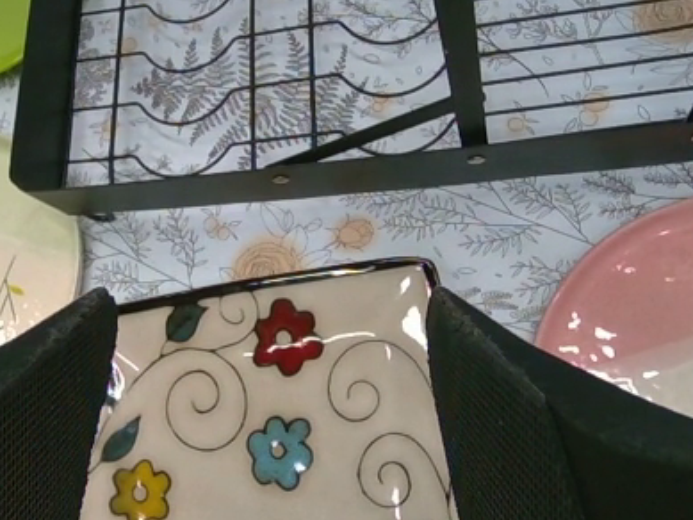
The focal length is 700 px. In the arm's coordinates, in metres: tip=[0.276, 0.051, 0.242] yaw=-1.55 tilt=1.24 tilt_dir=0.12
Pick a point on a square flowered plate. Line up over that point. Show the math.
Square flowered plate: at (275, 474)
Spot straight below the gripper: (399, 398)
Offset right in the picture: about -0.065 m
Offset up in the picture: about -0.036 m
Picture right, in the arm's axes = (cos(yaw), sin(yaw)) = (cos(-1.55), sin(-1.55)) = (0.021, -1.000)
Picture up, in the arm's axes = (-sin(yaw), cos(yaw)) = (1.000, 0.021)
Move = offset right * picture right + offset up * picture up = -0.065 * (0.021, -1.000) + (-0.036) * (1.000, 0.021) = (-0.037, 0.064) m
New position = tip + move = (0.276, 0.051) + (-0.037, 0.064) = (0.239, 0.115) m
Distance to move = sqrt((-0.037)^2 + 0.064^2) = 0.074 m
Lined up before the move (within 0.02 m)? 0.074 >= 0.02, so no
